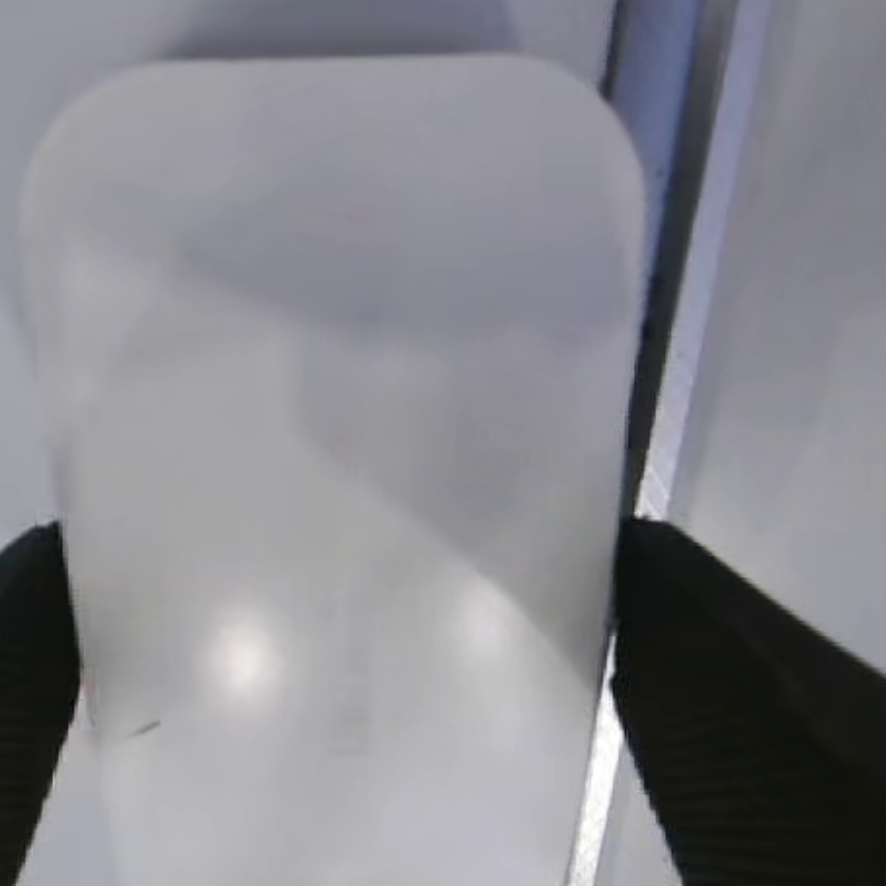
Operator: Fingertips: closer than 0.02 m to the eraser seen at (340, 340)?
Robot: no
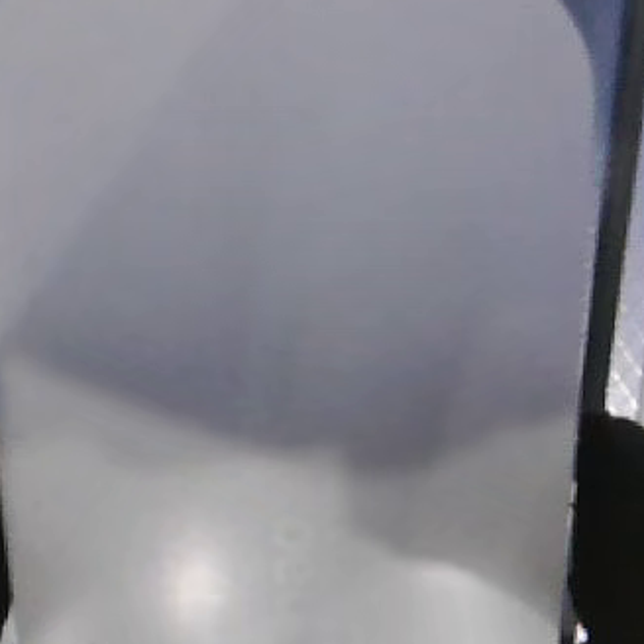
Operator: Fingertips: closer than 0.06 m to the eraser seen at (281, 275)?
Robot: yes
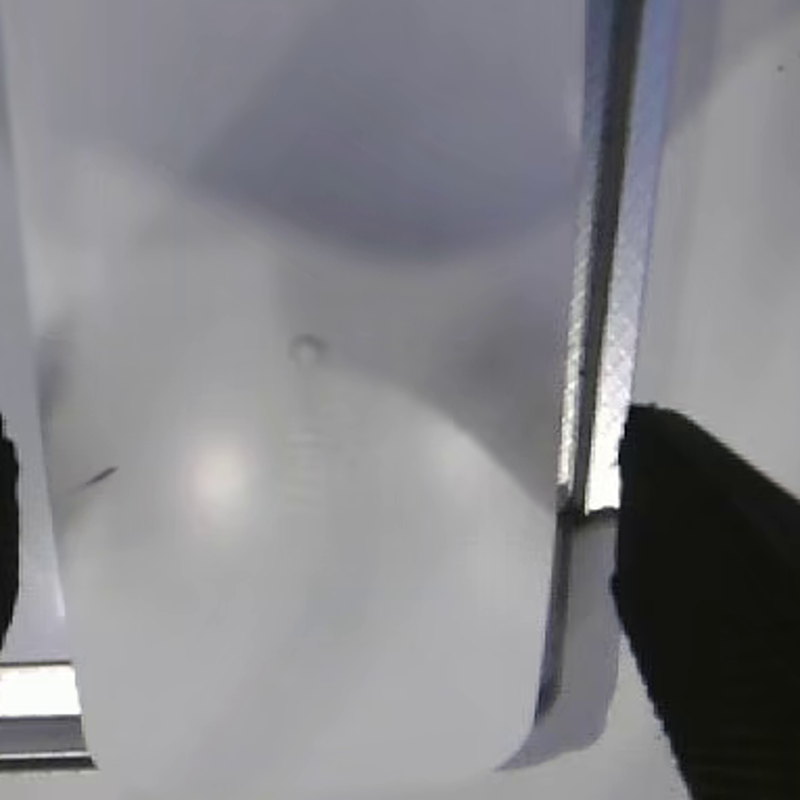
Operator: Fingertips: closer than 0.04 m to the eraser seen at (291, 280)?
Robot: yes
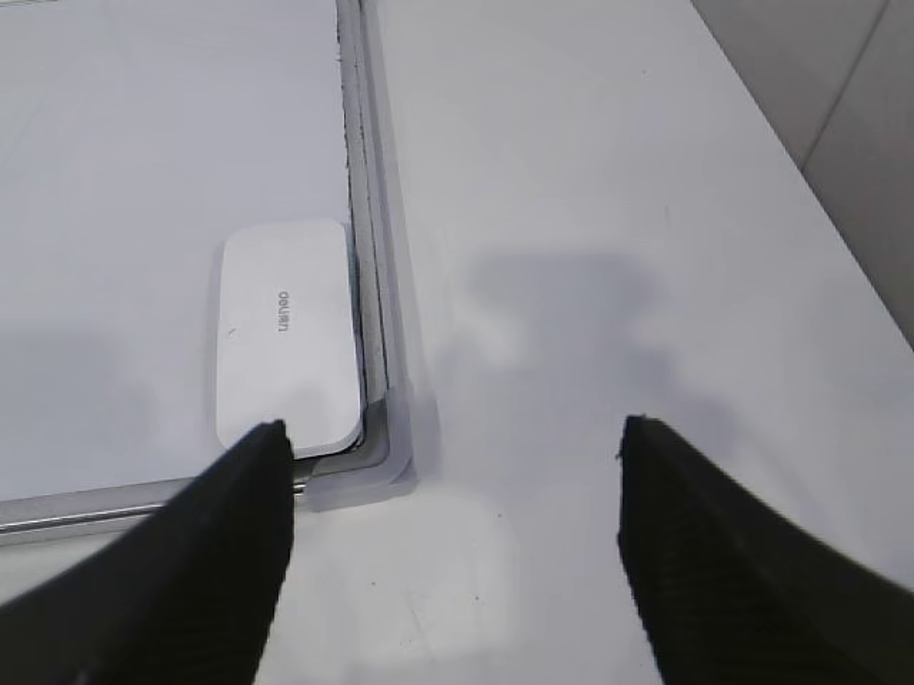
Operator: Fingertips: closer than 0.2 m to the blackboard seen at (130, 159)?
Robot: no
